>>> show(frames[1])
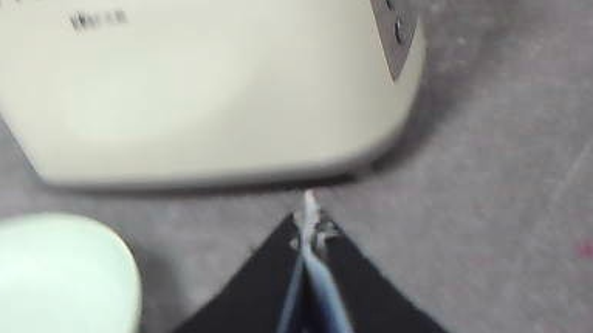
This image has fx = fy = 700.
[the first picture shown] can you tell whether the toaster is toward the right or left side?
left
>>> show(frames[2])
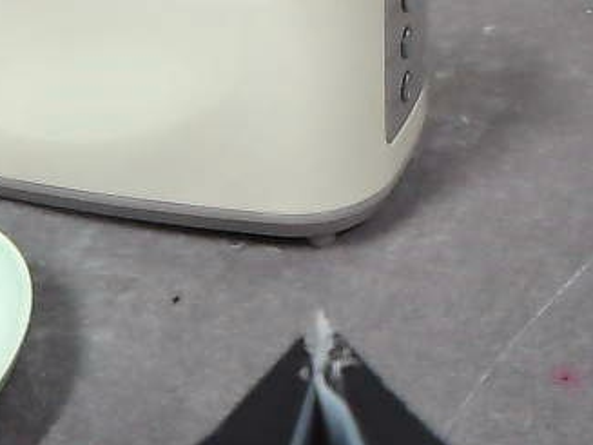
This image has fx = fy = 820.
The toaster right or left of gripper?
left
